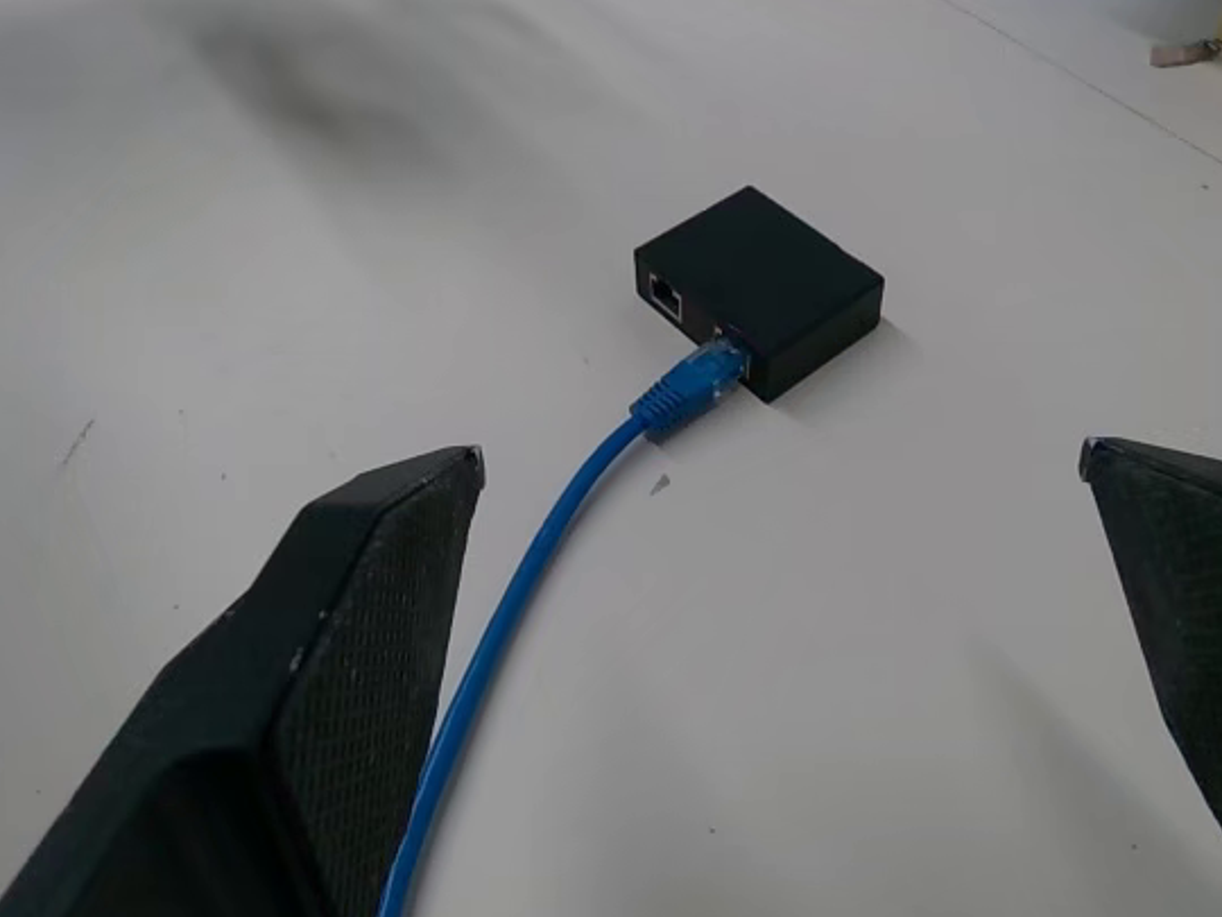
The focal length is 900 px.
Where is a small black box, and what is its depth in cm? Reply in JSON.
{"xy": [743, 272], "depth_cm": 24.1}
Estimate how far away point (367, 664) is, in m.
0.069
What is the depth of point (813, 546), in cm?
20.7
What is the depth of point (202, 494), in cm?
21.5
